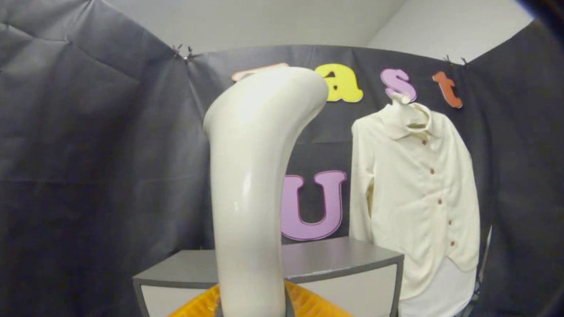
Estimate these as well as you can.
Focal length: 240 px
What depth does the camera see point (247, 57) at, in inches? About 41.3 in.
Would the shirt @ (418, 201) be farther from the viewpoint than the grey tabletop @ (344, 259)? Yes.
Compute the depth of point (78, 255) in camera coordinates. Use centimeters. About 33.2 cm.
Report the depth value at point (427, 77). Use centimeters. About 110.8 cm.
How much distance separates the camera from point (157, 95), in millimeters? About 752 mm.
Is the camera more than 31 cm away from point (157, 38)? Yes.
